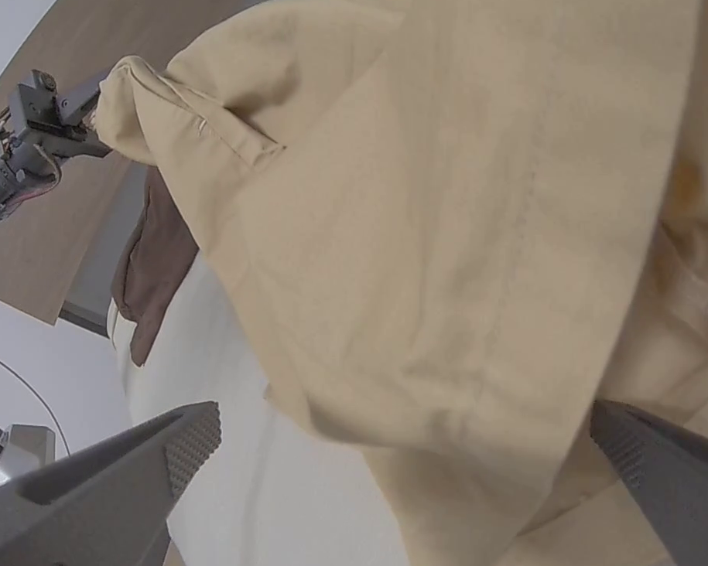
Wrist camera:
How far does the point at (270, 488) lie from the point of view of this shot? about 21.9cm
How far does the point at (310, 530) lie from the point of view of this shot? about 18.5cm
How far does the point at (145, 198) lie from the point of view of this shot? about 59.3cm
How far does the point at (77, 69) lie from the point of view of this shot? about 78.2cm
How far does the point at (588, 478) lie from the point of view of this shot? about 10.3cm
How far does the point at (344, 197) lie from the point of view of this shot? about 12.3cm
